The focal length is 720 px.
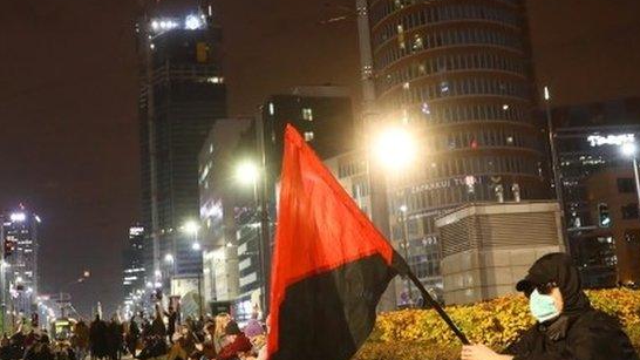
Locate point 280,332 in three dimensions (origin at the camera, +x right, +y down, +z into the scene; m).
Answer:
(-0.25, 0.95, 4.42)

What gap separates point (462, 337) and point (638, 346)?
6.13 metres

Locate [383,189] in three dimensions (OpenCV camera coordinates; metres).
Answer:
(1.41, 0.22, 15.96)

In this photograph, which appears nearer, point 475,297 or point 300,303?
point 300,303

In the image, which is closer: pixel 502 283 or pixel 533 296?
pixel 533 296

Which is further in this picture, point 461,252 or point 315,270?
point 461,252

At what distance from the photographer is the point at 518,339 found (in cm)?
521

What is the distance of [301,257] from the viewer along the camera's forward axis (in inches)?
183

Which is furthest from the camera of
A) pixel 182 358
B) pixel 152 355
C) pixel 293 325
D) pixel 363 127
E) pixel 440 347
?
pixel 152 355

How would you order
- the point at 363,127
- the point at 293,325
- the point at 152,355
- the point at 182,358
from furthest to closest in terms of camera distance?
the point at 152,355, the point at 182,358, the point at 363,127, the point at 293,325

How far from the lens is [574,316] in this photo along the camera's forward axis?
15.2 feet

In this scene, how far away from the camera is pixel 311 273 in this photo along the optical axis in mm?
4656

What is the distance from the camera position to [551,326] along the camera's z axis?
4.75 m

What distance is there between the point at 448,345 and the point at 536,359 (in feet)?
23.6

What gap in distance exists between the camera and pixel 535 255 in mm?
21317

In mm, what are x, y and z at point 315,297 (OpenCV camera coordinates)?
(-28, 766, 4626)

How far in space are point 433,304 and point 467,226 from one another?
672 inches

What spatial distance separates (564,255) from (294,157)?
1928 mm

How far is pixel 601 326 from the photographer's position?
4.48m

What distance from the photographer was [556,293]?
482cm

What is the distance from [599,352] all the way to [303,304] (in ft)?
6.07

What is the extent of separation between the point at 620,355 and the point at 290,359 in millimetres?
2074

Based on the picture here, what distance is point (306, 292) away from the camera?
4600mm
